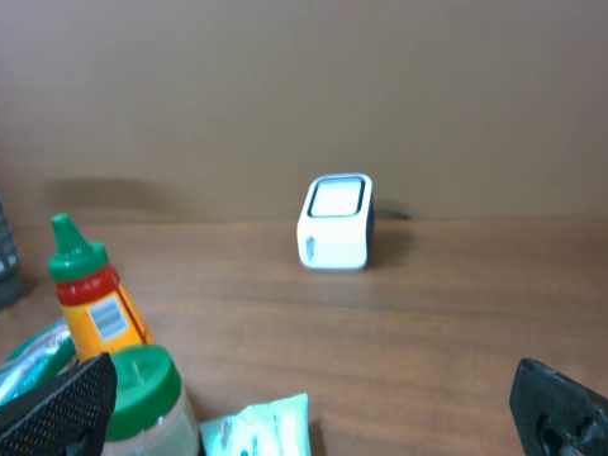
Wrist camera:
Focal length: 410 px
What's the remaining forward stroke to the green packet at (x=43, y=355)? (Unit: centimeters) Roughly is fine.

21

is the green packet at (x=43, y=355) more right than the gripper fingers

no

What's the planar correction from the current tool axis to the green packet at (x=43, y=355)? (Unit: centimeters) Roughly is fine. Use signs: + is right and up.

-25, -19

